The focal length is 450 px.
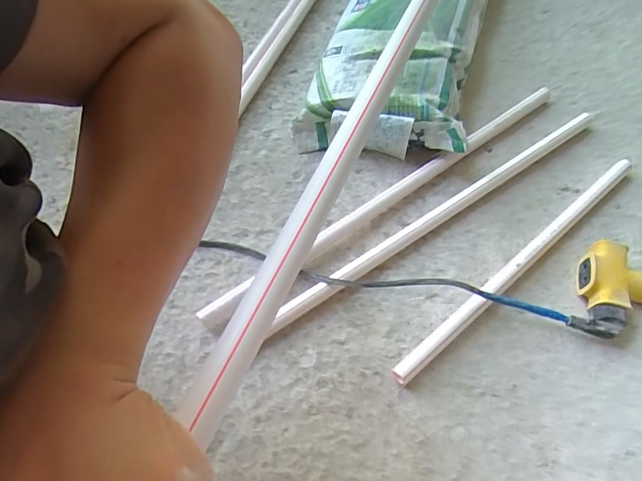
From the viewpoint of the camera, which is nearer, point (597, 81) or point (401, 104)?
point (401, 104)

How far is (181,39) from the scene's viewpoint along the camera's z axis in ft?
0.841

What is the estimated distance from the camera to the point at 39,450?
0.169 metres

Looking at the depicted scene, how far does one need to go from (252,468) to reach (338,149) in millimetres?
332

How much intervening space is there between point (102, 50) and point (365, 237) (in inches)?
16.00

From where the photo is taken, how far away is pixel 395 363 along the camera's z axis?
49.9 cm

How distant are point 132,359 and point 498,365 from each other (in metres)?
0.409

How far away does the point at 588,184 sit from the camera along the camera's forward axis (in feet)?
2.046

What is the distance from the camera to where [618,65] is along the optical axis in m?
0.741

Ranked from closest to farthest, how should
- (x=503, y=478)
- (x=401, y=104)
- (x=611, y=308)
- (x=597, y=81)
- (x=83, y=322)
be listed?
1. (x=83, y=322)
2. (x=503, y=478)
3. (x=611, y=308)
4. (x=401, y=104)
5. (x=597, y=81)

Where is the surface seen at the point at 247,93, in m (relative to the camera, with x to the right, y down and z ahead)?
(-0.116, -0.232, 0.720)

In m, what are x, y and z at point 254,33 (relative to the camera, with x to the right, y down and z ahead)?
(-0.123, -0.380, 0.837)

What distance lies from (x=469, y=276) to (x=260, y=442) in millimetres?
309

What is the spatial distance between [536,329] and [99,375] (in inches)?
18.67

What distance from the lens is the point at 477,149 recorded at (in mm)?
663

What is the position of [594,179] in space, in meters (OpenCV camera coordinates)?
(0.379, -0.084, 0.627)

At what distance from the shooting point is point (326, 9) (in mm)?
853

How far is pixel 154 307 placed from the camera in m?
0.225

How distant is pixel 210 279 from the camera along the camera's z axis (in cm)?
56.3

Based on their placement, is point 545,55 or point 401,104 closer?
point 401,104

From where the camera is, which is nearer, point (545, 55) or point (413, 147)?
point (413, 147)

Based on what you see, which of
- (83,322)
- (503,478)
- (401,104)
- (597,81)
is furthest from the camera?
(597,81)

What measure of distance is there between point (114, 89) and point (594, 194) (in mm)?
596
